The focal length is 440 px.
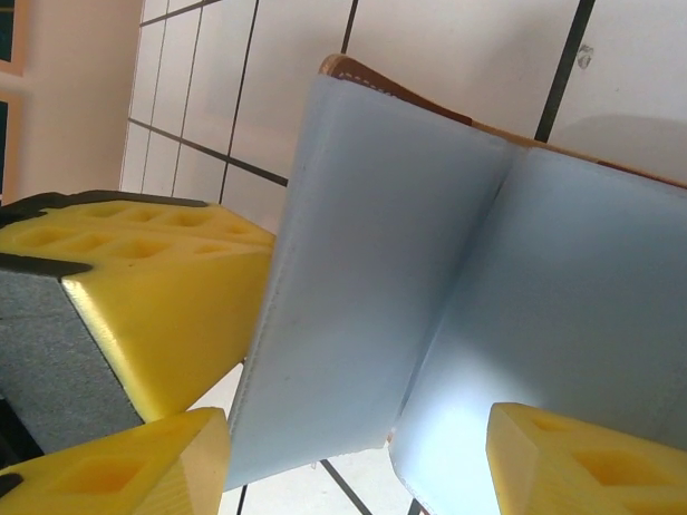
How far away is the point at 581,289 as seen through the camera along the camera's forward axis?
0.307ft

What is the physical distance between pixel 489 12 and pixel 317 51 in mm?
92

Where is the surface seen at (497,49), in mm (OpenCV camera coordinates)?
(44, -59, 125)

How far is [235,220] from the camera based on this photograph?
0.109 metres

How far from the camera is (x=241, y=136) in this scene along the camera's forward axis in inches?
10.14

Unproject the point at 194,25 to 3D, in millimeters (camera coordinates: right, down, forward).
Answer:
(-113, -177, 336)

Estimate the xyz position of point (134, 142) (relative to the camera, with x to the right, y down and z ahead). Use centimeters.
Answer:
(-22.4, -12.4, 47.4)

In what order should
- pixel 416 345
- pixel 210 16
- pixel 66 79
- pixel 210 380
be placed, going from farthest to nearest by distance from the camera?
1. pixel 66 79
2. pixel 210 16
3. pixel 416 345
4. pixel 210 380

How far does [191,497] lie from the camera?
74 millimetres

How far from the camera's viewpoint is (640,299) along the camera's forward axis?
0.280 ft

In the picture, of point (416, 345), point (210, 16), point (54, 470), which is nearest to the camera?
point (54, 470)

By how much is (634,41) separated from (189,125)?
302 mm

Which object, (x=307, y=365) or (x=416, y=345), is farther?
(x=416, y=345)

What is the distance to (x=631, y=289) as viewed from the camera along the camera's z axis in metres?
0.086

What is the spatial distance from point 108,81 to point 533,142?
0.552 m

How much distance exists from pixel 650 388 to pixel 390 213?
0.061m

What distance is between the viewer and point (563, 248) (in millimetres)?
97

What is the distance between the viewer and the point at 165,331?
0.267ft

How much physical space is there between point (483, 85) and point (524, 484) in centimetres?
10.4

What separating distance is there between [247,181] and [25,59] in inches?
16.06

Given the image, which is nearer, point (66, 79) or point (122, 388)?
point (122, 388)

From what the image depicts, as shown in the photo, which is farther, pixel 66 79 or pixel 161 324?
pixel 66 79

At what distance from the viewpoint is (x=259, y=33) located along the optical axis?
248 mm
